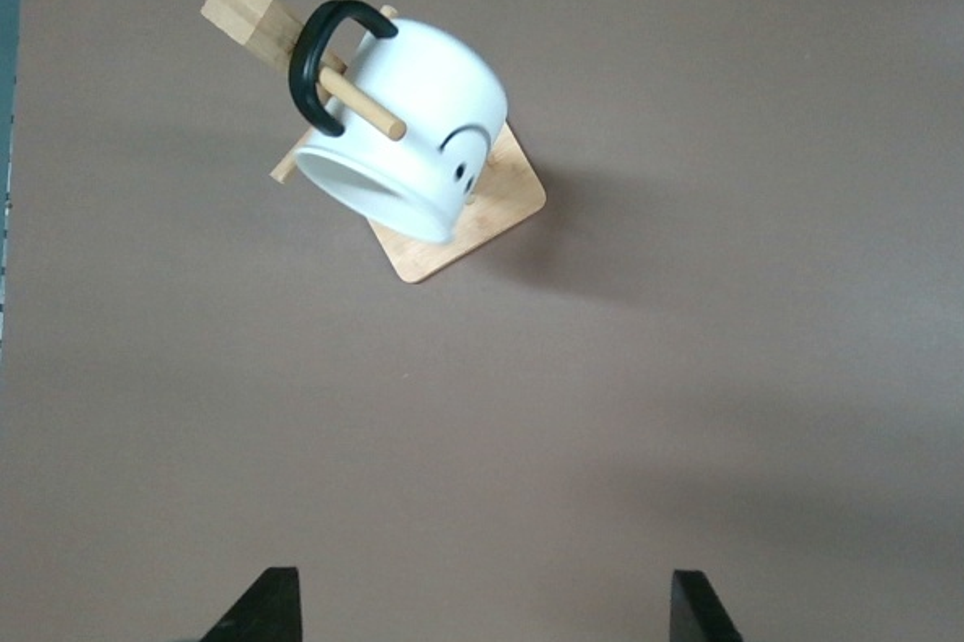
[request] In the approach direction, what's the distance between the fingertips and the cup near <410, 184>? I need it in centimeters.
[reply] 15.8 cm
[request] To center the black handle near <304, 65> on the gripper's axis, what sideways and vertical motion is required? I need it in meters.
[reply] left 0.088 m, then up 0.185 m
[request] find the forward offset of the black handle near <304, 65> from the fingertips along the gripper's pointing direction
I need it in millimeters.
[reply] 130 mm
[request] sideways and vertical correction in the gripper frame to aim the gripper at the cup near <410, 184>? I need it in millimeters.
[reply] left 46 mm, then up 138 mm
